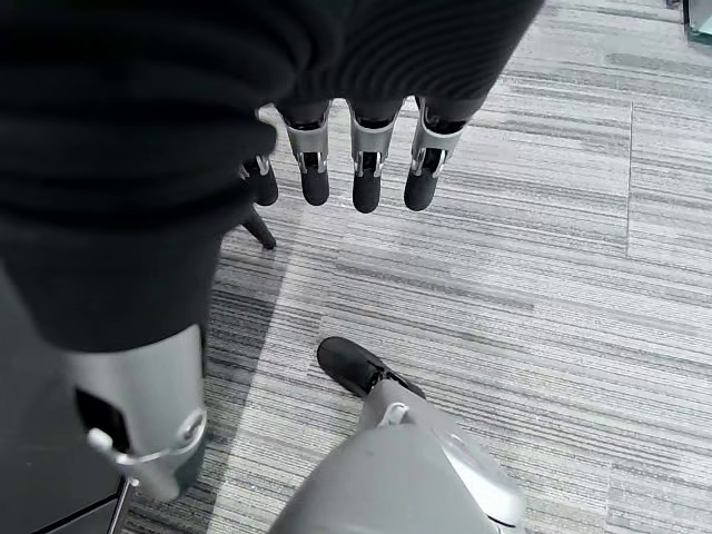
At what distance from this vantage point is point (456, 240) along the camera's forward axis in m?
0.577

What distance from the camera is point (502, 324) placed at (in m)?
0.532

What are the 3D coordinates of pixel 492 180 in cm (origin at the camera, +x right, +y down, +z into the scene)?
(25.9, -17.5, 59.7)

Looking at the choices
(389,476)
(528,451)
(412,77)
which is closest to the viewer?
(412,77)

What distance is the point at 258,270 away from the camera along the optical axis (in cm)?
61.7

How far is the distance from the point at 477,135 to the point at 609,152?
0.693ft

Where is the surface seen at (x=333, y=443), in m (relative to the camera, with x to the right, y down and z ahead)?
(-0.009, 0.237, 0.524)

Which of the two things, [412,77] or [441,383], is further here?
[441,383]

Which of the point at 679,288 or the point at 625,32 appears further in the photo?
the point at 625,32

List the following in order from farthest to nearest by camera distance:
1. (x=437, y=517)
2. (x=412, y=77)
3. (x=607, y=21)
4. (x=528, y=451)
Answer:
(x=607, y=21), (x=528, y=451), (x=437, y=517), (x=412, y=77)

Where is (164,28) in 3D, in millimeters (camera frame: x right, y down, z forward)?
(-22, -32, 44)

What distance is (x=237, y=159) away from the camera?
0.065 metres

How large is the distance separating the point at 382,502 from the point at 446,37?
0.463 feet

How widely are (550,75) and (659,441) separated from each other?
2.011 feet

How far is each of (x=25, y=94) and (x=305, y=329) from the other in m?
0.544

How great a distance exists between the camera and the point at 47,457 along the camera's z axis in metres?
0.239

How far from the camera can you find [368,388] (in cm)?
48.7

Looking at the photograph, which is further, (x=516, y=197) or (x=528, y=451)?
(x=516, y=197)

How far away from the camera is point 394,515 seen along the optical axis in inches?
4.76

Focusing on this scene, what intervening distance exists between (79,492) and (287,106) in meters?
0.327

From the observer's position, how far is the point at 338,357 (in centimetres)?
52.6

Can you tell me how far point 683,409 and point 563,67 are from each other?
590 millimetres

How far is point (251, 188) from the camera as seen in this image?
0.075m
